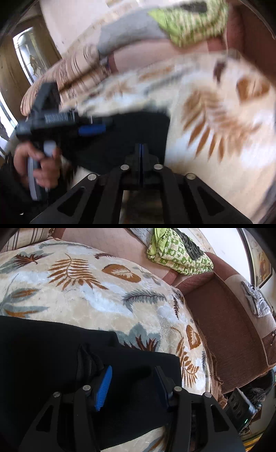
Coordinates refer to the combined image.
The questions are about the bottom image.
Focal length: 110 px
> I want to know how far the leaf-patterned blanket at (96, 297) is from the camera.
0.180 metres
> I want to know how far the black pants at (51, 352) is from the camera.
0.093 metres
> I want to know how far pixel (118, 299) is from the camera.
0.216 metres
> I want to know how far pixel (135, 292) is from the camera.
0.281 metres
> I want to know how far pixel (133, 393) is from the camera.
0.117 metres
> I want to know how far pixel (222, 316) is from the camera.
0.453 metres
